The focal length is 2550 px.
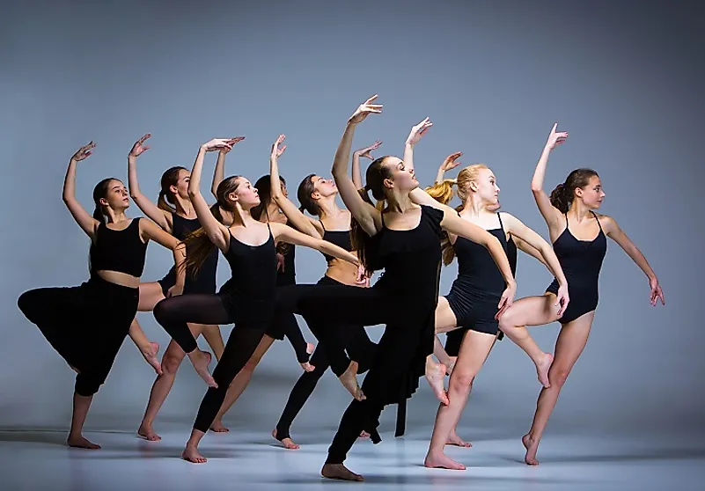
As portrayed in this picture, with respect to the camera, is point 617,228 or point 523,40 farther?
point 523,40

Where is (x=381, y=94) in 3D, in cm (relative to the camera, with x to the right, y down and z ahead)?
(24, -124, 2101)

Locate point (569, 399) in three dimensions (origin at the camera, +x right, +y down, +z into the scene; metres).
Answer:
(1.64, 1.17, 19.29)

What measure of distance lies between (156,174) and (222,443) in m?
4.97

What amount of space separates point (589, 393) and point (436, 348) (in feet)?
14.4

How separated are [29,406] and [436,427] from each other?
198 inches

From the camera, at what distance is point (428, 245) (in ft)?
43.1

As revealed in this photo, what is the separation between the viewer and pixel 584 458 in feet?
49.3

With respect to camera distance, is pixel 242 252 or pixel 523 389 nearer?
pixel 242 252

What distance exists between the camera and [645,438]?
16398 millimetres

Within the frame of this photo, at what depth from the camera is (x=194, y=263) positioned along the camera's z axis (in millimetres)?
15148

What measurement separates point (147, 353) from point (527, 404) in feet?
13.3

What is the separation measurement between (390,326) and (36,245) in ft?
26.1

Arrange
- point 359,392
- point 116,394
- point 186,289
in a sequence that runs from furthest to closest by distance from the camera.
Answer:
point 116,394 > point 186,289 > point 359,392

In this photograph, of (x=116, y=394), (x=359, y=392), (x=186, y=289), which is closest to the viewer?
(x=359, y=392)

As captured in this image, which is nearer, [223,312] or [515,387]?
[223,312]

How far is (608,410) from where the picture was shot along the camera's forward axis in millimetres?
18476

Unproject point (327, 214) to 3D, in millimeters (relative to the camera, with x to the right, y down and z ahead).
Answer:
(-160, -203, 16579)

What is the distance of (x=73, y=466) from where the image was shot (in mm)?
14305

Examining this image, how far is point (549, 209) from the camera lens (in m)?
15.0

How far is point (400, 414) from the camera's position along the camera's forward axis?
47.8 ft

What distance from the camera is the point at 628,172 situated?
2083 cm

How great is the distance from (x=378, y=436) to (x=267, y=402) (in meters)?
5.50
